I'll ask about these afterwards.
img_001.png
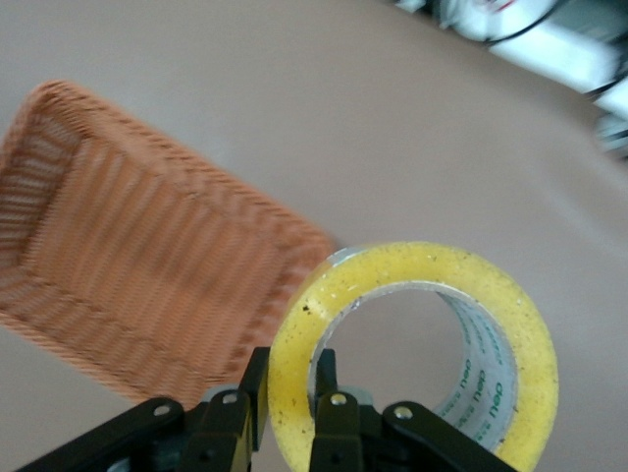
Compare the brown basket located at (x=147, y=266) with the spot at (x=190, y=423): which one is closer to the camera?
the spot at (x=190, y=423)
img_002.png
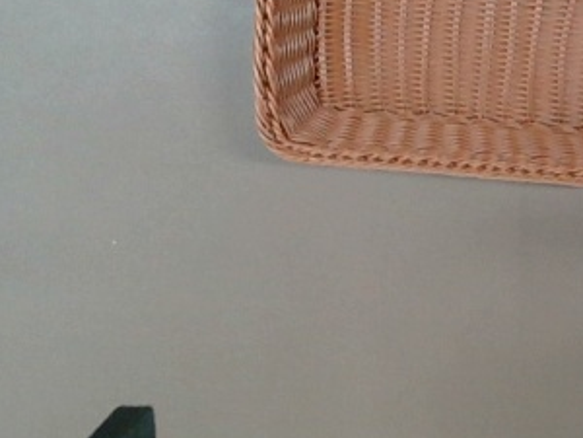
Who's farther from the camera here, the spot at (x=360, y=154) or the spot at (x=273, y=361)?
the spot at (x=273, y=361)
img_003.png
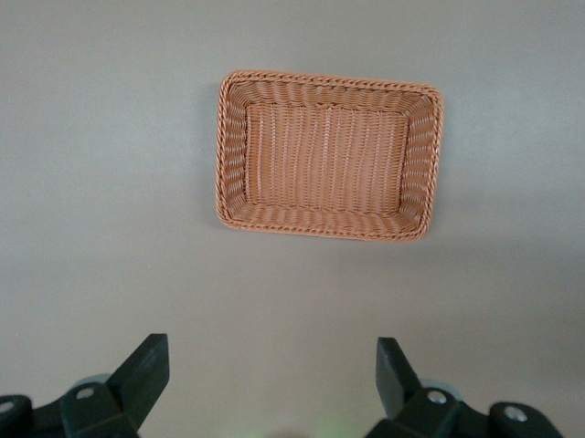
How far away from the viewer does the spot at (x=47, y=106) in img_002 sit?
about 25.9 inches
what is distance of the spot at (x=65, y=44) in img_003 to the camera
about 23.0 inches
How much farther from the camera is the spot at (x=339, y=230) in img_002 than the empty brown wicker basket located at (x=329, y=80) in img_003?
4.2 inches
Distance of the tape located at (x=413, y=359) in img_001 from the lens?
about 17.5 inches
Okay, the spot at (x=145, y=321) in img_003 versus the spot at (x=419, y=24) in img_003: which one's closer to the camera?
the spot at (x=419, y=24) in img_003
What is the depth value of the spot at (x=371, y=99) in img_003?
about 22.2 inches
